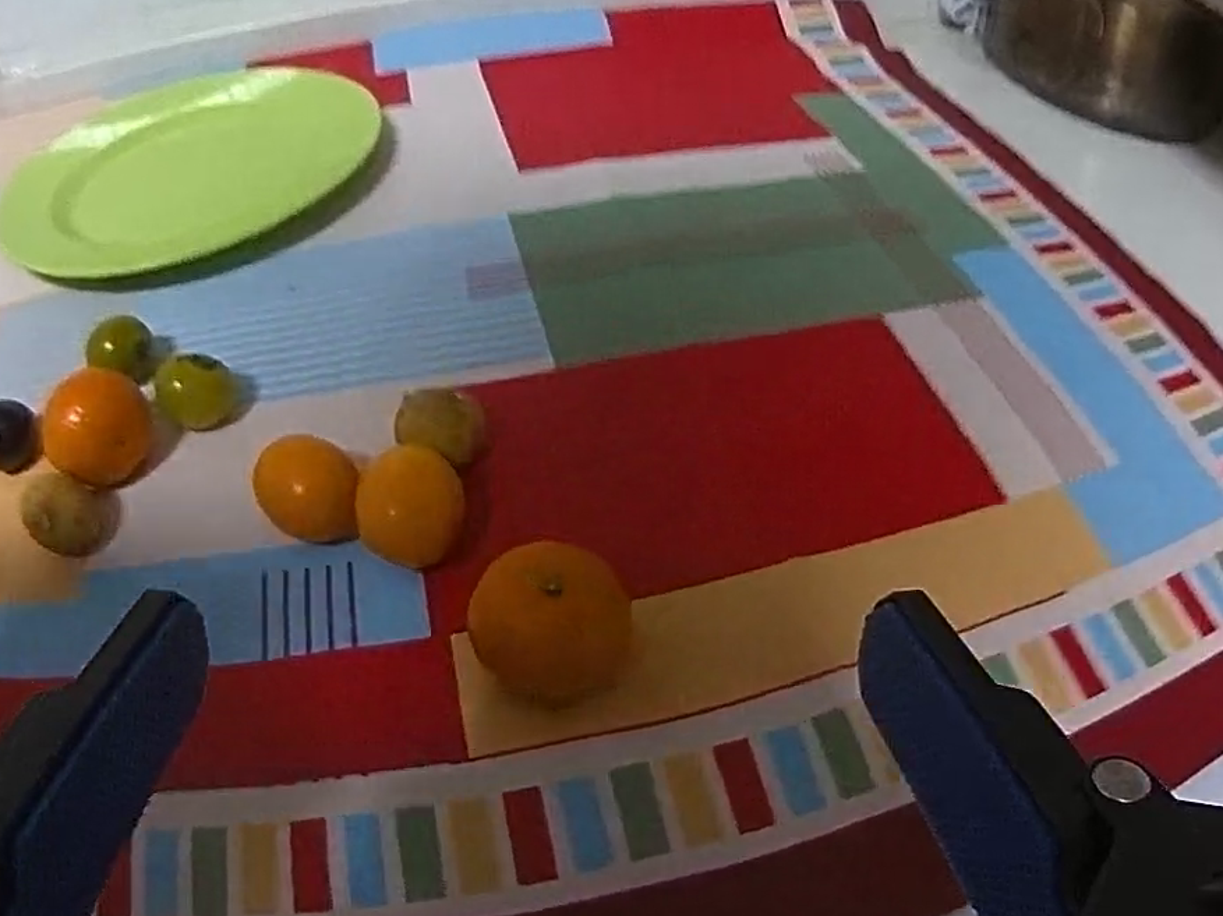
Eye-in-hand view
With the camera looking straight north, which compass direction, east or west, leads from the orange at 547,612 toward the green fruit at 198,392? west
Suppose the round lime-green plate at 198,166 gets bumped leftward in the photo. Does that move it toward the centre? no
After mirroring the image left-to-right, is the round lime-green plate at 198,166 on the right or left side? right
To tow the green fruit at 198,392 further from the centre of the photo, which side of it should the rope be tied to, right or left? left
